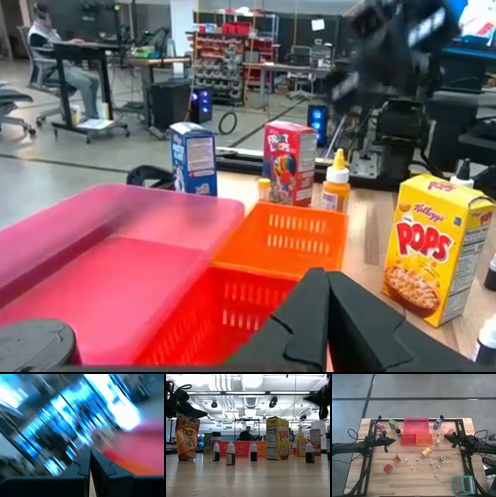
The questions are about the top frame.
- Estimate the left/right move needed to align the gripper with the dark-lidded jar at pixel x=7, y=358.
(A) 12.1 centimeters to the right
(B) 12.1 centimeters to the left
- (B)
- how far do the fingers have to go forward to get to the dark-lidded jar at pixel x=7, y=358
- 2.5 centimeters
